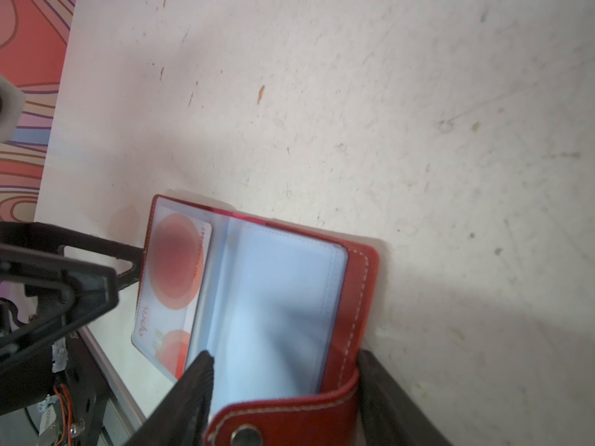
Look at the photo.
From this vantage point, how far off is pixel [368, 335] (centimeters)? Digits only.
9.9
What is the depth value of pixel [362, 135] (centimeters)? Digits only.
10.7
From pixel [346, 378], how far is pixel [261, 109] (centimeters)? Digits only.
12.7
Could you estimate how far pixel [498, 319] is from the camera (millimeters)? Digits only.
80
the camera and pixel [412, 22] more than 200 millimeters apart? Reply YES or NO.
NO.
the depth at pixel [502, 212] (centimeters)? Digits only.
8.2
